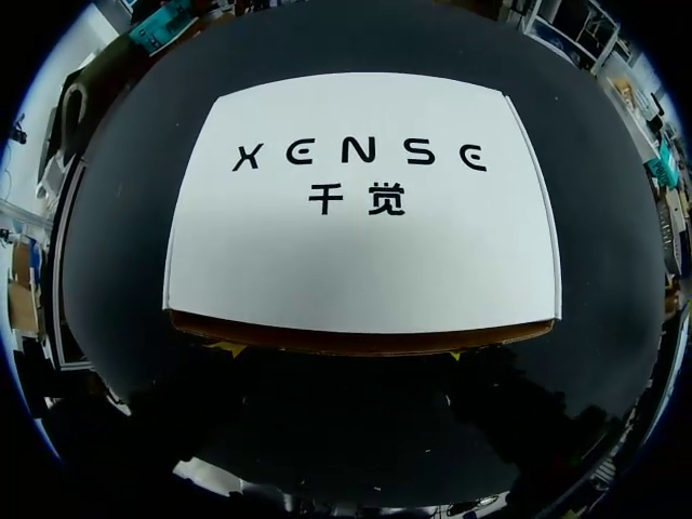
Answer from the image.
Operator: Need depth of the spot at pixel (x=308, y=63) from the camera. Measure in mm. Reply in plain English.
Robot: Estimated at 160 millimeters.
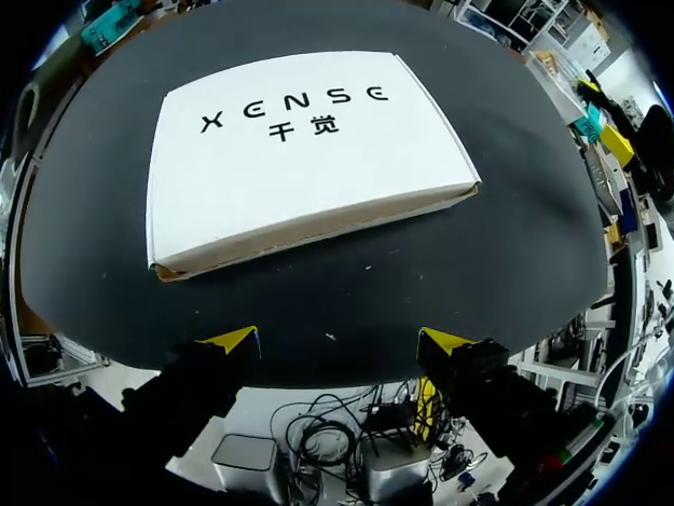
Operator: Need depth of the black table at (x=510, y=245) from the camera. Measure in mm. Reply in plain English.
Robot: Estimated at 158 millimeters.
